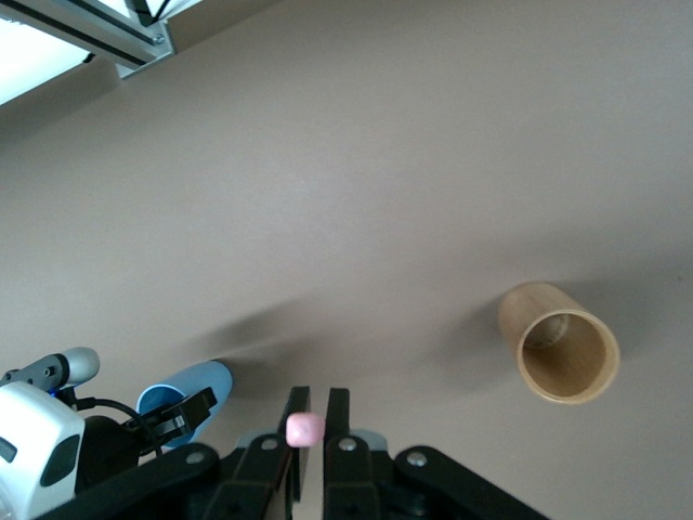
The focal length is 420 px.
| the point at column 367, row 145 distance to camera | 48.3 cm. |
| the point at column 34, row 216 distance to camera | 59.8 cm. |
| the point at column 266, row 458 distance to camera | 11.1 cm. |
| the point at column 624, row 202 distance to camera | 43.7 cm. |
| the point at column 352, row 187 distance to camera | 49.5 cm. |
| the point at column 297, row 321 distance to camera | 54.0 cm. |
